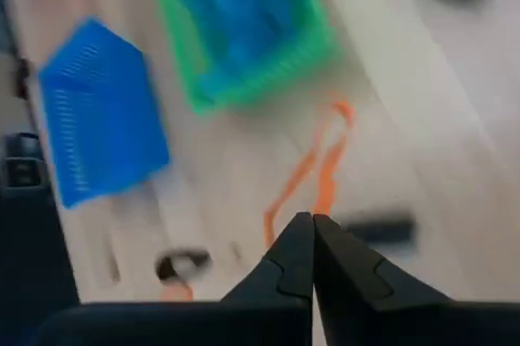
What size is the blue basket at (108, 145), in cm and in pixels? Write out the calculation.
Physical size ≈ 15.8 cm
Edges: (79, 25), (118, 191)
Size in the image = √((118 − 79)² + (191 − 25)²) = 171 px
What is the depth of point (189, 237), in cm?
32.6
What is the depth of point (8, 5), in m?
0.527
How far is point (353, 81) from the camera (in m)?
0.244
